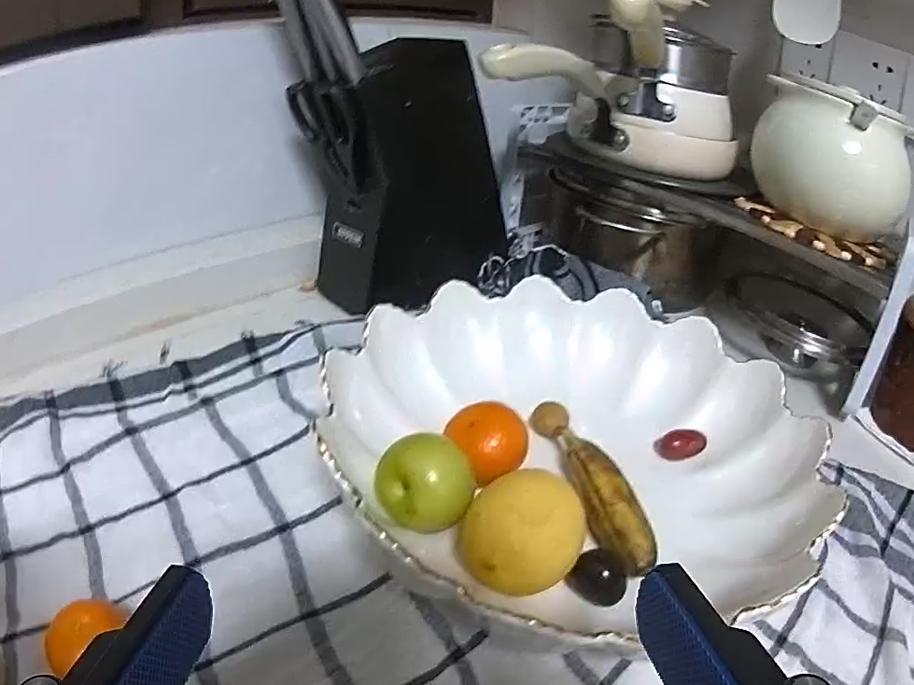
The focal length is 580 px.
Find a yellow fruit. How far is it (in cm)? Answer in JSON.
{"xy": [521, 532], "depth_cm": 23.3}
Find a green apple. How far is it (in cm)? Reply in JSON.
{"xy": [422, 482], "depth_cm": 26.3}
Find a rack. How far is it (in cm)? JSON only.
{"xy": [796, 241], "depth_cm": 37.3}
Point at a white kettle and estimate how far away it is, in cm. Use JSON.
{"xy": [834, 158], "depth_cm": 34.5}
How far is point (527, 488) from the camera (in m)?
0.244
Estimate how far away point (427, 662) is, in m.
0.237
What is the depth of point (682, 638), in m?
0.085
